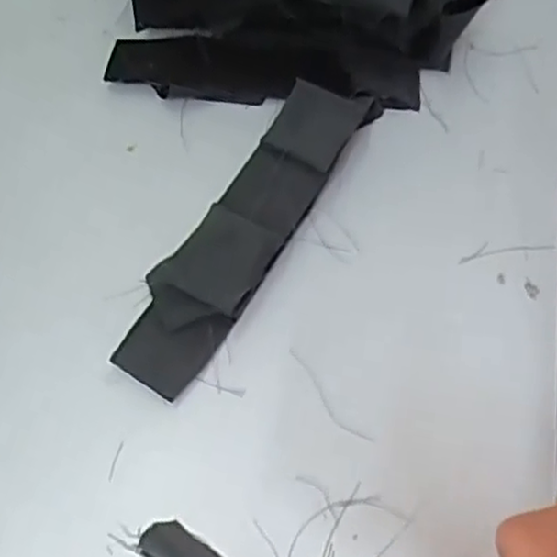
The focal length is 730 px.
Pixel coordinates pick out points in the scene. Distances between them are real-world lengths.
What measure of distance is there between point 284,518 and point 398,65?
10.97 inches

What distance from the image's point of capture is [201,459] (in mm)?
364

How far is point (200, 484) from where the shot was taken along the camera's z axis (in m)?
0.359

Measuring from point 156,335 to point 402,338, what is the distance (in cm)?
13.0

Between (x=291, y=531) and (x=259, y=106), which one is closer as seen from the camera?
(x=291, y=531)

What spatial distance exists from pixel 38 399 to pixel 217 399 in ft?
0.308

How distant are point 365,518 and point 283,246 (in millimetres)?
142

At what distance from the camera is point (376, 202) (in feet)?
1.384

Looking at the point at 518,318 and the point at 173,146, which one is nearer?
the point at 518,318

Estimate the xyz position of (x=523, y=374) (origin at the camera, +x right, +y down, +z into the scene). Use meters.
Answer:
(0.124, 0.049, 0.380)

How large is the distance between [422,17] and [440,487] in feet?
0.846

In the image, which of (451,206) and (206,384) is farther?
(451,206)

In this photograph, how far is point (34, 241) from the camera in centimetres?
42.5

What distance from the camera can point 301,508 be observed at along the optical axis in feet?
1.164

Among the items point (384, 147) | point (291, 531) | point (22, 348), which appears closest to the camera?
point (291, 531)

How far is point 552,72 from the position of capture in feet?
1.542

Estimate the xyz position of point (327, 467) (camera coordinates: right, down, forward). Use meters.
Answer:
(0.023, 0.092, 0.362)

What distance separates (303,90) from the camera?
0.418m

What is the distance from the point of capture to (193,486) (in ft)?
1.178

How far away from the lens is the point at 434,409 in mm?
373

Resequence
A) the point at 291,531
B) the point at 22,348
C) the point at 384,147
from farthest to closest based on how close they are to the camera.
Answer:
the point at 384,147, the point at 22,348, the point at 291,531

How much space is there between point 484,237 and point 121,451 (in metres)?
0.229

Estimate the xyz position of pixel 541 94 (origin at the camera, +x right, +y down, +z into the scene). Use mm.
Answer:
(167, -117, 463)
